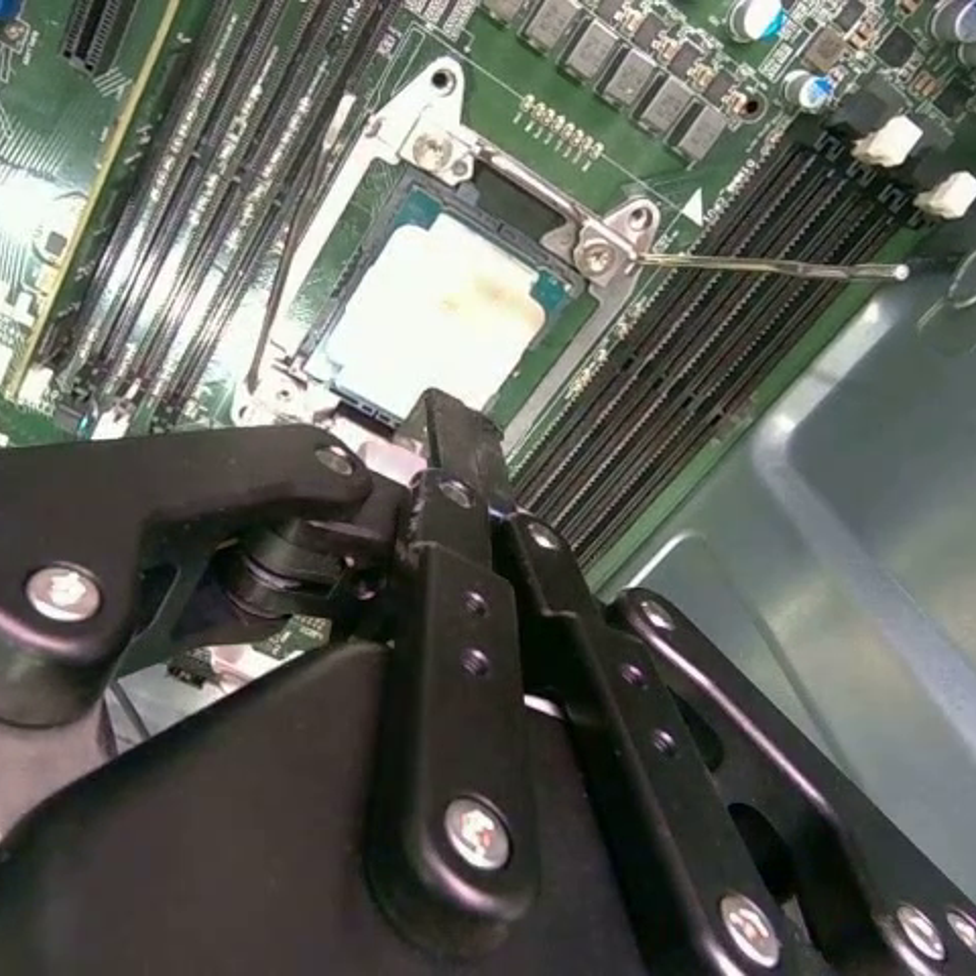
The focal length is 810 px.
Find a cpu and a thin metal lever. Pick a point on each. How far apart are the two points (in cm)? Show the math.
Cpu: pixel (436, 306), depth ≈ 19.4 cm
Thin metal lever: pixel (771, 267), depth ≈ 19.3 cm
Gap across the image ≈ 8.2 cm
Depth gap = 19.4 - 19.3 = 0.1 cm
Straight-line distance = √(gap across the image² + depth gap²) = √(8.2² + 0.1²) = 8.2 cm
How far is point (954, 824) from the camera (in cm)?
13.2
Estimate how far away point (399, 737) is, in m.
0.07
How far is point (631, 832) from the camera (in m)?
0.07
